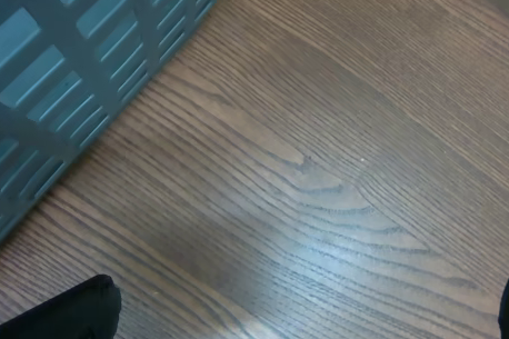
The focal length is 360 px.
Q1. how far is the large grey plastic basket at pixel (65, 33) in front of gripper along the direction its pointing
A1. 6.4 centimetres.

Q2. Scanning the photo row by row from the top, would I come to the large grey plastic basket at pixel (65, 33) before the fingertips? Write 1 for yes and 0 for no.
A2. 1.

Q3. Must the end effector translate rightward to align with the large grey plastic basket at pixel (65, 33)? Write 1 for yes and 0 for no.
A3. 0

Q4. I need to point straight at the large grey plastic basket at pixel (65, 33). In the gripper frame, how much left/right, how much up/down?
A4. Left by 8.4 centimetres; up by 5.9 centimetres.

